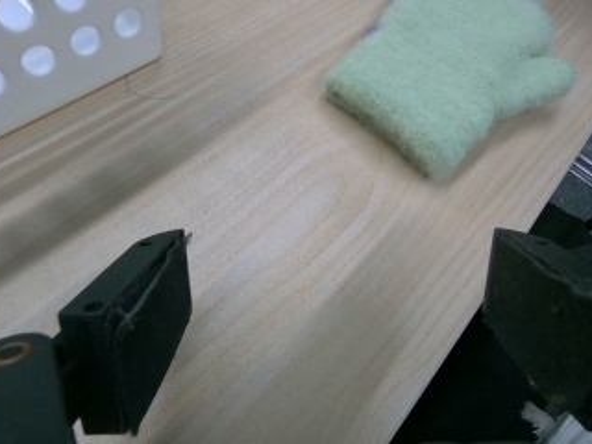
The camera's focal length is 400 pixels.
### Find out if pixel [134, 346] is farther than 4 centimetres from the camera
yes

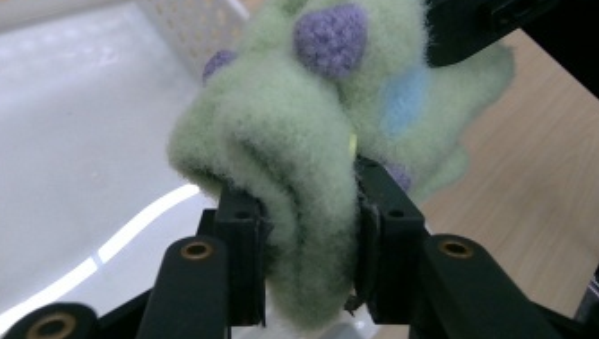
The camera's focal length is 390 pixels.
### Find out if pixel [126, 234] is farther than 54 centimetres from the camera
no

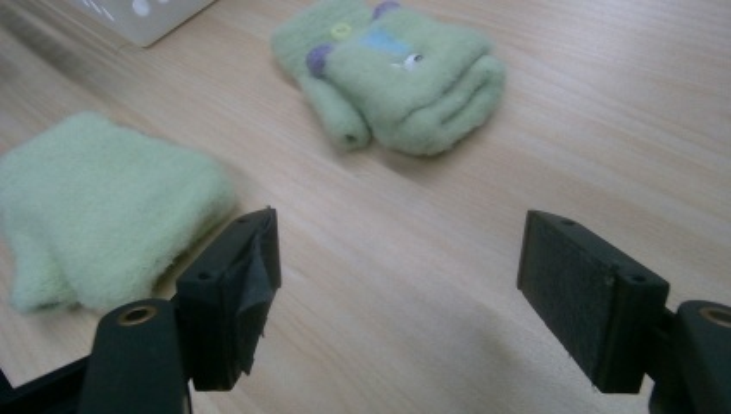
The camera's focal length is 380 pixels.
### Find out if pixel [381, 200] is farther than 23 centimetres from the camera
no

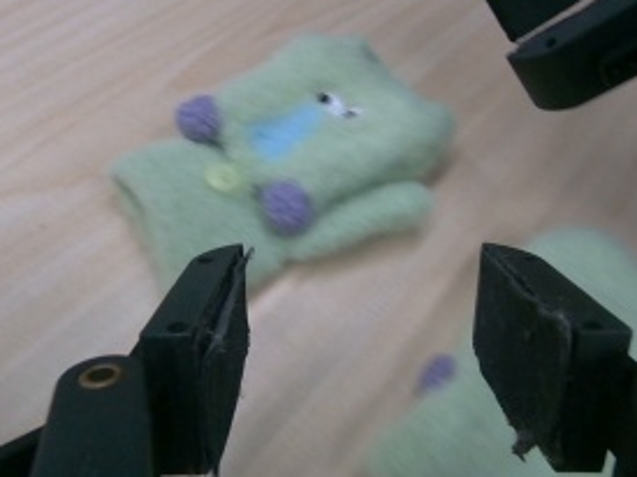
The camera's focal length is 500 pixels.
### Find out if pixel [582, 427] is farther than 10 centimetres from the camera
no

